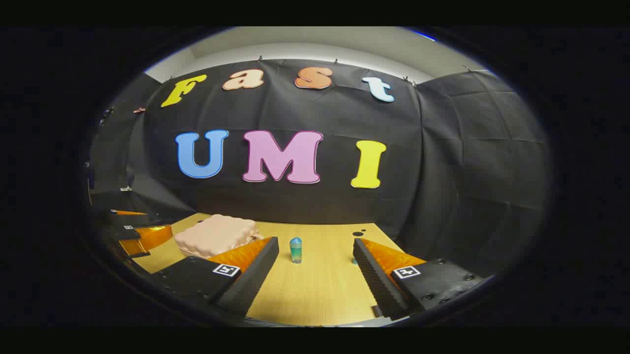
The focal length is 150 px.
Prompt: Could you check if the tube at (297, 251) is closer to the camera than 100 centimetres?
Response: Yes.

Prompt: Could you check if the spot at (282, 138) is closer to the camera than 40 centimetres?
Response: No.

Prompt: Could you check if the spot at (317, 168) is closer to the camera than 30 centimetres?
Response: No.

Prompt: Could you check if the spot at (196, 160) is closer to the camera than 100 centimetres?
Response: Yes.

Prompt: Could you check if the spot at (320, 217) is closer to the camera than 200 centimetres?
Response: Yes.

Prompt: Could you check if the spot at (394, 153) is closer to the camera than 100 centimetres?
Response: Yes.

Prompt: how far is it the tube at (297, 251) to the spot at (394, 153)
Response: 69.9 centimetres.

Prompt: How far from the camera would you say the spot at (206, 155) is?
Response: 58.8 centimetres.

